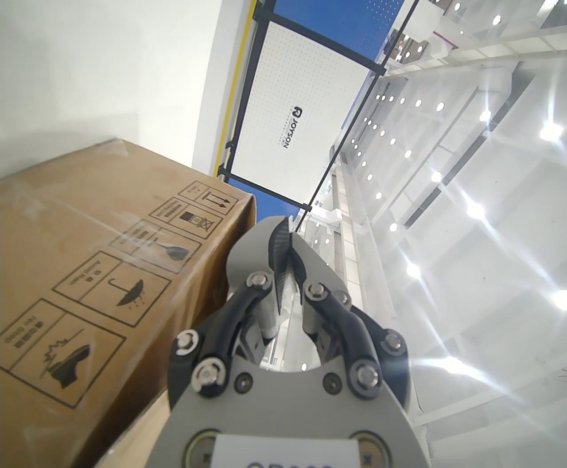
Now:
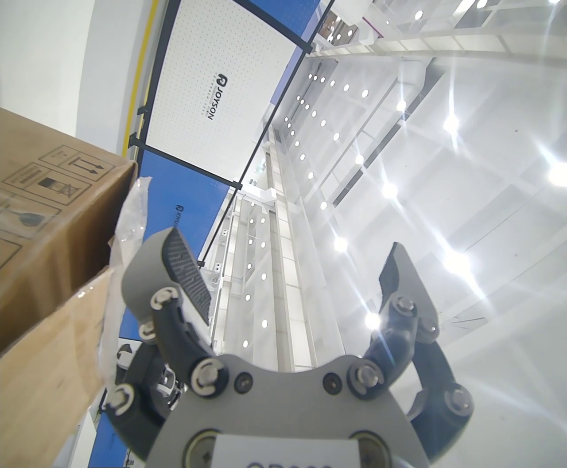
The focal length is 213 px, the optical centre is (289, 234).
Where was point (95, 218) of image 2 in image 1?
[223, 249]
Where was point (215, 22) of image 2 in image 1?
[292, 60]
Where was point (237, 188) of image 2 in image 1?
[306, 210]
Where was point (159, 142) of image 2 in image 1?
[241, 170]
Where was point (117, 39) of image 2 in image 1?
[212, 86]
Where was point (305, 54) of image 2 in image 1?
[379, 76]
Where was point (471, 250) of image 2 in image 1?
out of view
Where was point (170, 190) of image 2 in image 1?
hidden
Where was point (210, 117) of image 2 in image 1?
[285, 146]
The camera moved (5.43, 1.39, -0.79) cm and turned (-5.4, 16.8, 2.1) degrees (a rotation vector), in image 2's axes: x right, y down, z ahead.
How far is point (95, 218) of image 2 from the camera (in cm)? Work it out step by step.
Match in image 1: (223, 249)
Lens distortion: too large to triangulate
Depth by eye ≈ 17.2 cm
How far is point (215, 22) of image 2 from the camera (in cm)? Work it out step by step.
Match in image 1: (292, 60)
Lens distortion: too large to triangulate
Depth by eye ≈ 155.0 cm
